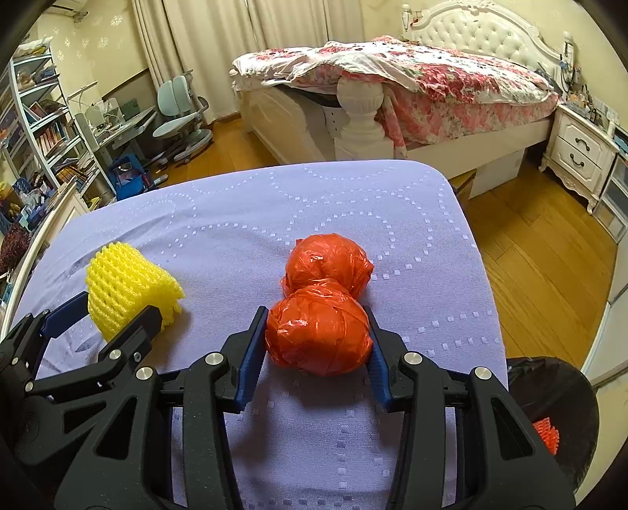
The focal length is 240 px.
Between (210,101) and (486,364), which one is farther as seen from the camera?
(210,101)

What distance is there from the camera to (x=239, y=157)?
1.63 meters

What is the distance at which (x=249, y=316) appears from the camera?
136 mm

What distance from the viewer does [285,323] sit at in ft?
0.29

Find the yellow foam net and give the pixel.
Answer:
(126,286)

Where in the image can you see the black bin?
(557, 412)

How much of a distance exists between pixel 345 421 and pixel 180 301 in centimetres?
13.3

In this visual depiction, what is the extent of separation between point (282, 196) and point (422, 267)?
0.423ft

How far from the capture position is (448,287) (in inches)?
4.87

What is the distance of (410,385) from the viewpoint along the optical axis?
0.07 m

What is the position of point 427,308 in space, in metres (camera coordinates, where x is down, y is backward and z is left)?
(0.029, -0.119, -0.061)

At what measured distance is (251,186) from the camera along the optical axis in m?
0.23

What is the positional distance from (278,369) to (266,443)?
41mm

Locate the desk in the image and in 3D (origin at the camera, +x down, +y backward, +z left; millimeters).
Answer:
(393,204), at (-38, -174, -59)

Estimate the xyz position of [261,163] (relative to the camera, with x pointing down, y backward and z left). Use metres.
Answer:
(-0.604, -1.506, 0.357)

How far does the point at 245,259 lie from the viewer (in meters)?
0.17

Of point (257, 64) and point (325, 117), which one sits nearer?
point (325, 117)

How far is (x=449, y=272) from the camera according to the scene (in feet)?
0.42

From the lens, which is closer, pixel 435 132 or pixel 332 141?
pixel 435 132

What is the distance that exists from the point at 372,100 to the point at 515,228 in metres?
0.95
